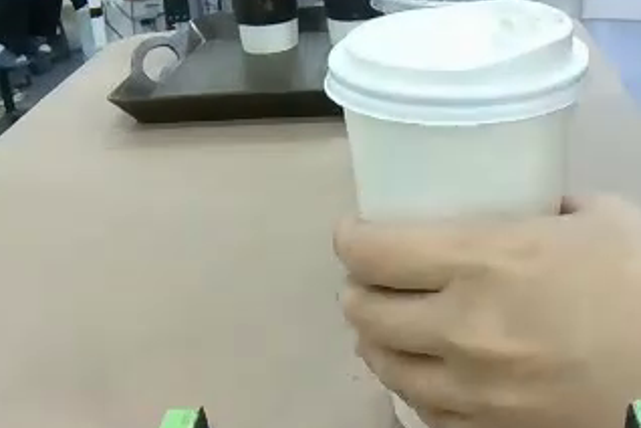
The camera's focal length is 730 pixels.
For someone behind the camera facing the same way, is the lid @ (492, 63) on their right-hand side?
yes
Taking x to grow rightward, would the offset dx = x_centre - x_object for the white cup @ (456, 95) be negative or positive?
negative
